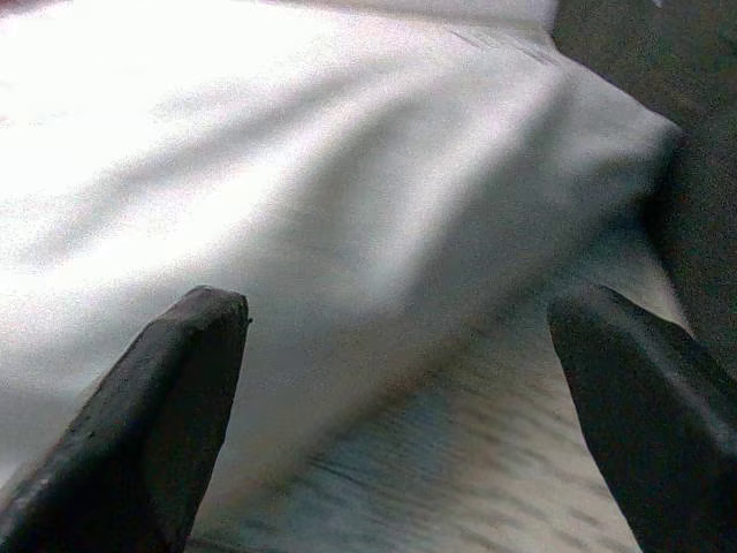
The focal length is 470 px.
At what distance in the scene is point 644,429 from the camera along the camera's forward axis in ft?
0.231

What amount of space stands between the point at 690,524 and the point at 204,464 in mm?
71

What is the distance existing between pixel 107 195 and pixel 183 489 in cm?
16.0

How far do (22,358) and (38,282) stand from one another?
2.9 centimetres

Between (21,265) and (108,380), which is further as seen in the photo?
(21,265)

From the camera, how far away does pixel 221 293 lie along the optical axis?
0.306ft

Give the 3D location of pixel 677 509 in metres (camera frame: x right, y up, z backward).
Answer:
(0.042, -0.032, -0.064)

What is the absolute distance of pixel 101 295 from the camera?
15.6cm

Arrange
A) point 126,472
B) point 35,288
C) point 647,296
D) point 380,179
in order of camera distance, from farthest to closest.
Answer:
point 647,296 > point 380,179 > point 35,288 > point 126,472

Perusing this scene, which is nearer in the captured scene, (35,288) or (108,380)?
(108,380)

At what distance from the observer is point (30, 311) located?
150mm

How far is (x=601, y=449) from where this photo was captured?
83mm

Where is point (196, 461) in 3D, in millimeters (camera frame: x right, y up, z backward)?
(-27, -30, -74)

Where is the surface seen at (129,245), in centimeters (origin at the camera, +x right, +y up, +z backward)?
(-8.8, 0.9, -17.2)

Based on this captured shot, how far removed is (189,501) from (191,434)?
11 millimetres

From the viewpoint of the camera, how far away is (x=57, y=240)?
17.4 cm

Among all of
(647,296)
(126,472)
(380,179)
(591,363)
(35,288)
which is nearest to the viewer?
(126,472)

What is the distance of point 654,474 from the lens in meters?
0.068

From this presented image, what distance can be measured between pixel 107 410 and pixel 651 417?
74mm

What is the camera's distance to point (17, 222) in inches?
7.24

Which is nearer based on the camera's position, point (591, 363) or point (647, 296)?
point (591, 363)

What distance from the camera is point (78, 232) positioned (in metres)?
0.177
